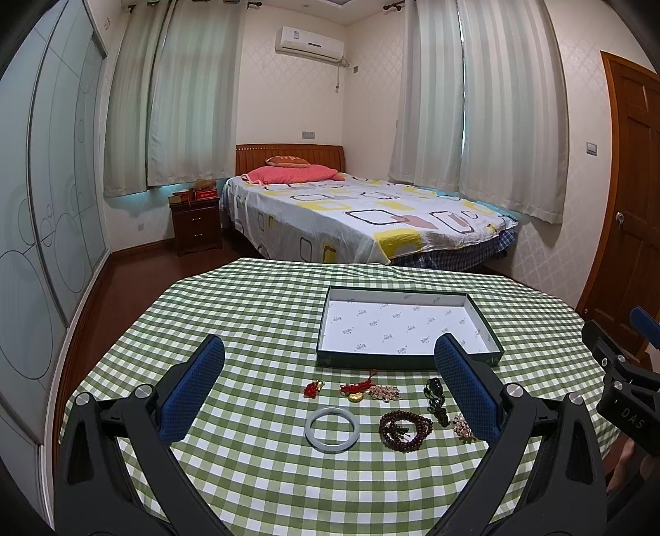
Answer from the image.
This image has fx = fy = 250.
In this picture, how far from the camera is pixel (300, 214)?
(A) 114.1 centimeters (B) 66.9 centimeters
(A)

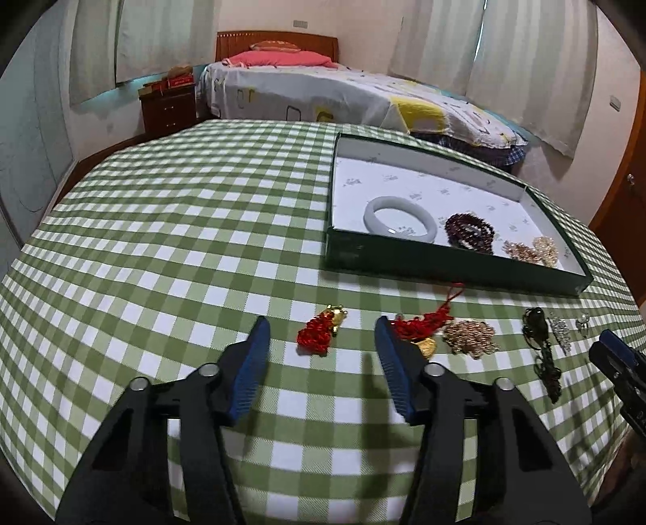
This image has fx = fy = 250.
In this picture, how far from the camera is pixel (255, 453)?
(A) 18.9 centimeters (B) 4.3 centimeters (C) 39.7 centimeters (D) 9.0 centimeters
(D)

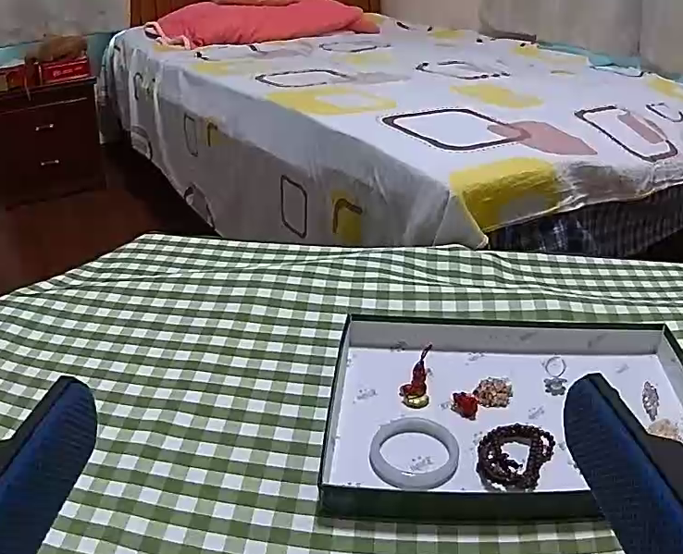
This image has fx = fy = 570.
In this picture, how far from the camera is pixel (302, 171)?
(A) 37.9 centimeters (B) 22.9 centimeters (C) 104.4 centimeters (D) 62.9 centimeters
(C)

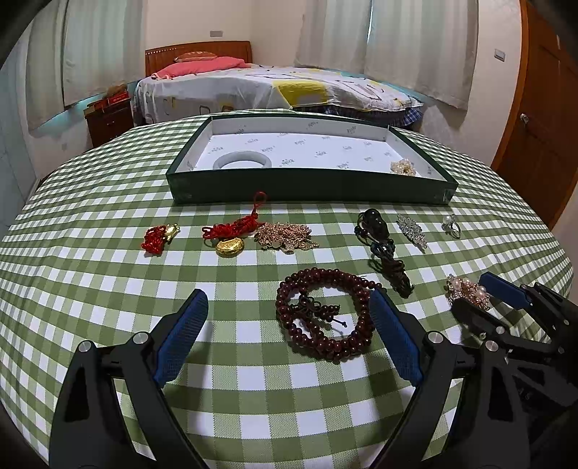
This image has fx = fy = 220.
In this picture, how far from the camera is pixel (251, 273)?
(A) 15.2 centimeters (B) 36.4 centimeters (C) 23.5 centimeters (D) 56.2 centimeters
(A)

